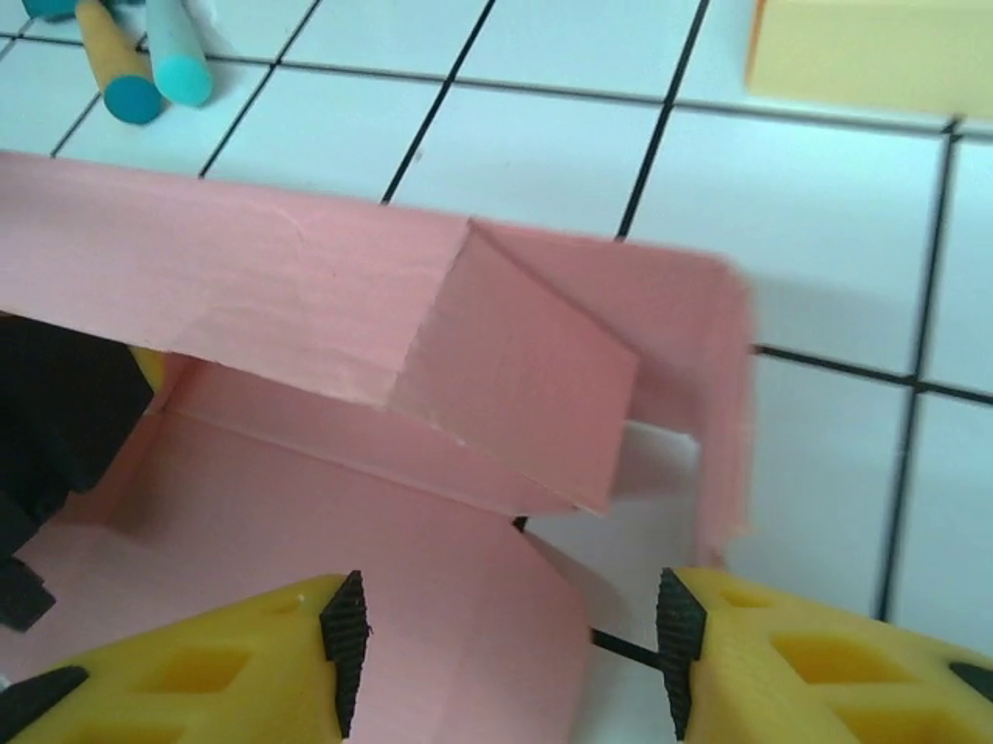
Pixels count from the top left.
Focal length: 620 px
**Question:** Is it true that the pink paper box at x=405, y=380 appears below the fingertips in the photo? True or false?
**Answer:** false

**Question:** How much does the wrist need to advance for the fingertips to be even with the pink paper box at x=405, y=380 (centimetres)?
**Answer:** around 1.8 cm

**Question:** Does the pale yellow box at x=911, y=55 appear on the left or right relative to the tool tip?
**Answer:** right

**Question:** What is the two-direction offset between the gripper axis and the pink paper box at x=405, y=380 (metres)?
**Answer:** 0.016 m left; 0.029 m up

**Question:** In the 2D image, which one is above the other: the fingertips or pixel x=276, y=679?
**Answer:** the fingertips

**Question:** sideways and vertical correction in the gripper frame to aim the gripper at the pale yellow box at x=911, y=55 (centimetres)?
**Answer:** 13.7 cm right; 7.9 cm up

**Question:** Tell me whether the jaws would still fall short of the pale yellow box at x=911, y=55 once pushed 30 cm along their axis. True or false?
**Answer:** false

